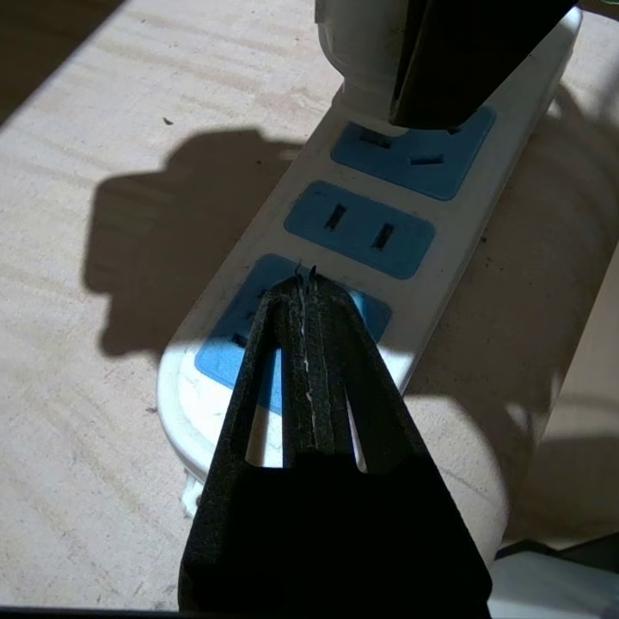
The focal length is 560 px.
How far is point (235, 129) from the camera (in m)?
0.211
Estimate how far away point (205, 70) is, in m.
0.227
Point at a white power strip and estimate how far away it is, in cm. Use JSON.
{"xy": [195, 396], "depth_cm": 13.2}
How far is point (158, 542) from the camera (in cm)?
15.4
